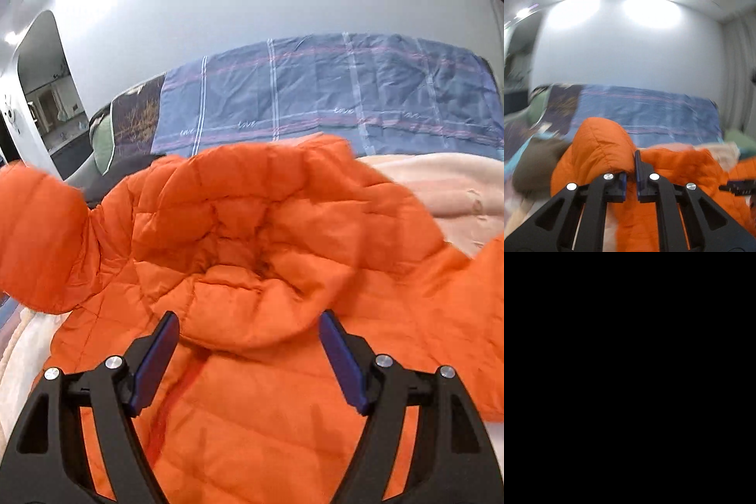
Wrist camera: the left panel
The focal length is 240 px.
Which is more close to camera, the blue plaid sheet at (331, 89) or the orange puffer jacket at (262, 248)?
orange puffer jacket
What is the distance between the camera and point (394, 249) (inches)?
8.6
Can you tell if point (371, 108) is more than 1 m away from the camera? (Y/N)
N
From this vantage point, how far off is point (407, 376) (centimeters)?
6.1
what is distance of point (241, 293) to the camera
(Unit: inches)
8.9
